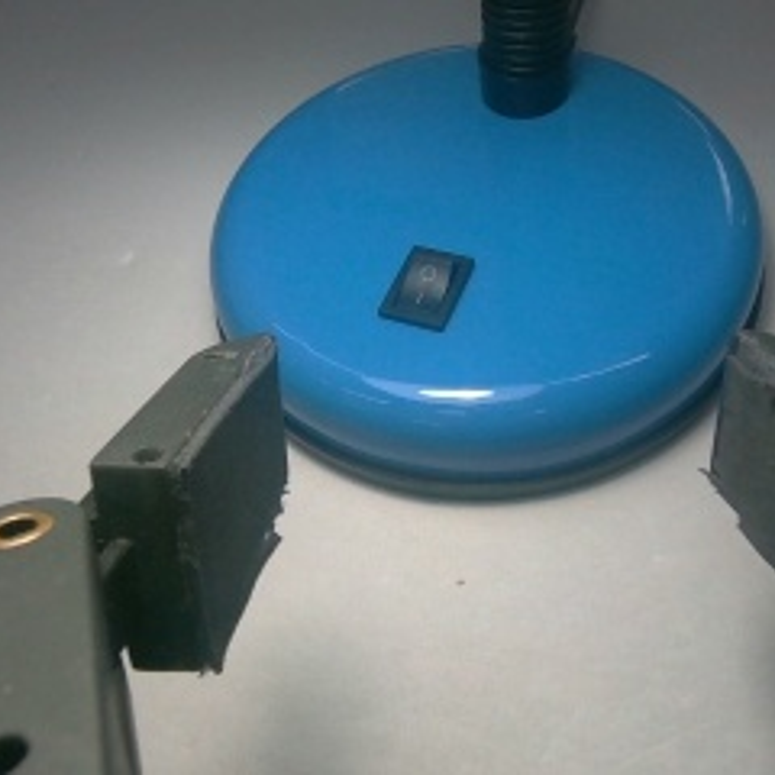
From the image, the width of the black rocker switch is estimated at 15mm.
